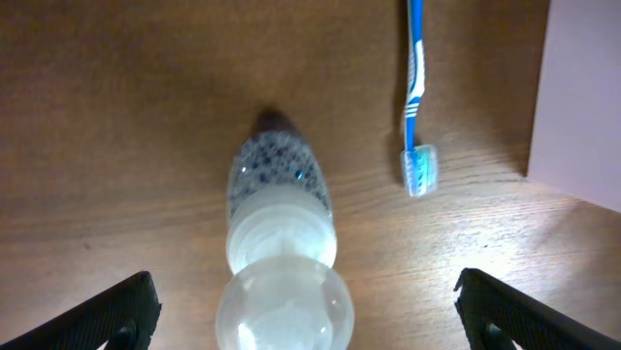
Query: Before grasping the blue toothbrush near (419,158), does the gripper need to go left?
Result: no
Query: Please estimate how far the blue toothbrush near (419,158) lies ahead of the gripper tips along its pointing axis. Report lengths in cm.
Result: About 14.1 centimetres.
